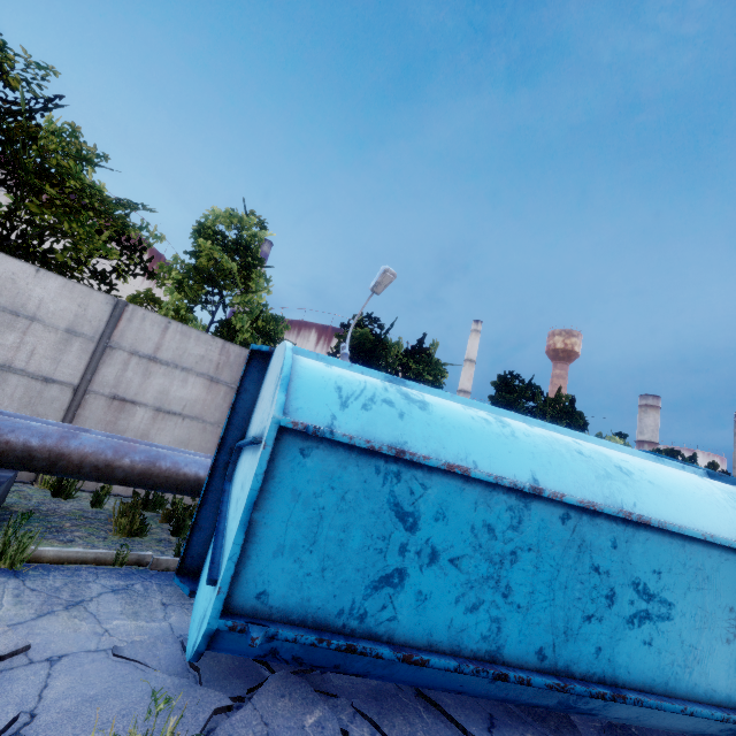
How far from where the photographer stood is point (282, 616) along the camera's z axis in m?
2.51

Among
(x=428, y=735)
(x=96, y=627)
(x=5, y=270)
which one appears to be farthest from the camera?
(x=5, y=270)

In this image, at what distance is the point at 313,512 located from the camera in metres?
2.62

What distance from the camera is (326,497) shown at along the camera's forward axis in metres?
2.65

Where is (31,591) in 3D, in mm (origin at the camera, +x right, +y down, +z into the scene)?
(-3065, 2038, 3354)

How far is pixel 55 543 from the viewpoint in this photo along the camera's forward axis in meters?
4.49

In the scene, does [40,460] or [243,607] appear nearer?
[243,607]

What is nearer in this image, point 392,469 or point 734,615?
point 392,469

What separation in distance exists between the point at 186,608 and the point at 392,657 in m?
2.42

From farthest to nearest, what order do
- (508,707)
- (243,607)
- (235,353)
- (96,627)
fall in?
(235,353) > (508,707) > (96,627) > (243,607)

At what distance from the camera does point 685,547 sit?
3146mm

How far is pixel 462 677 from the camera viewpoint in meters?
2.76

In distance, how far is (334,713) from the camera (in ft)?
9.02

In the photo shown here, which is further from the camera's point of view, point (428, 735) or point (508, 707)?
point (508, 707)

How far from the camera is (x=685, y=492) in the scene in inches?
138

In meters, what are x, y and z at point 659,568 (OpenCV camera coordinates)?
(2.44, 1.68, 3.08)

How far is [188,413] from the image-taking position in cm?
812

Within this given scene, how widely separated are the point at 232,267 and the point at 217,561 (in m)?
12.7

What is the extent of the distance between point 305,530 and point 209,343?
6827 millimetres

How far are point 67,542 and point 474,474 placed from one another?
5110 mm

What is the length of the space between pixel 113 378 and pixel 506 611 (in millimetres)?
7814

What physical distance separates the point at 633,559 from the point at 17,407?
916 centimetres

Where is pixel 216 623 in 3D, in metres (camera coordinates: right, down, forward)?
(-0.97, 1.64, 2.36)
